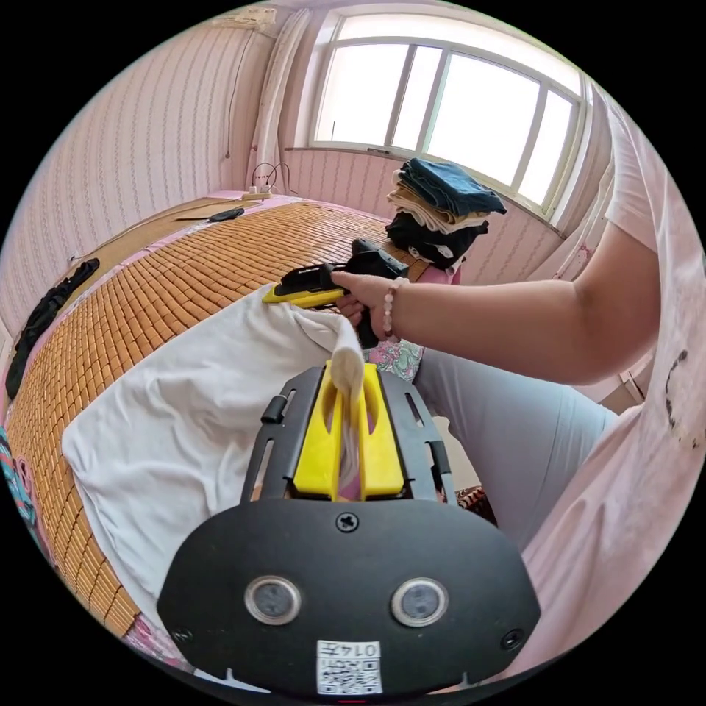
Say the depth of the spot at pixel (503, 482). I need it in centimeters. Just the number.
17.8
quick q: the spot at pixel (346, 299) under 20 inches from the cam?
Yes
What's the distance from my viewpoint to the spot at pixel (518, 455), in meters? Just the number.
0.170
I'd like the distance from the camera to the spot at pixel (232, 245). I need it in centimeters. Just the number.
47.2
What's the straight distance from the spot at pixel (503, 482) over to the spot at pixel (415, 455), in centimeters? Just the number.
21.3
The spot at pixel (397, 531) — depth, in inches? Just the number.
1.7
